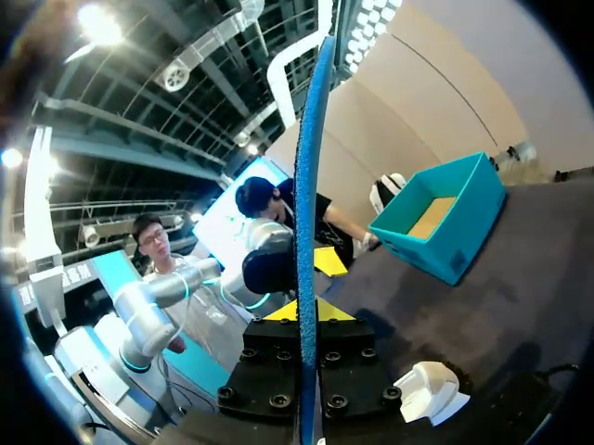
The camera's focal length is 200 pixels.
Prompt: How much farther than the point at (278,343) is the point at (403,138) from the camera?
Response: Relative to the camera, the point at (403,138) is deeper than the point at (278,343) by 1.8 m.

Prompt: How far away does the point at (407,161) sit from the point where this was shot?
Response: The point at (407,161) is at a depth of 1.9 m.

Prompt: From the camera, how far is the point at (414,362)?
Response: The depth of the point at (414,362) is 0.3 m.

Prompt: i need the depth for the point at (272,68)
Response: The camera's distance to the point at (272,68) comes out to 3.2 m.

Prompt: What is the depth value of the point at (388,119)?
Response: The point at (388,119) appears at a camera distance of 1.8 m.

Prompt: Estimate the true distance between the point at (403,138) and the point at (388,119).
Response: The point at (388,119) lies at a distance from the point at (403,138) of about 0.3 m.

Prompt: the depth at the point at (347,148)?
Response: In camera coordinates, the point at (347,148) has a depth of 1.9 m.

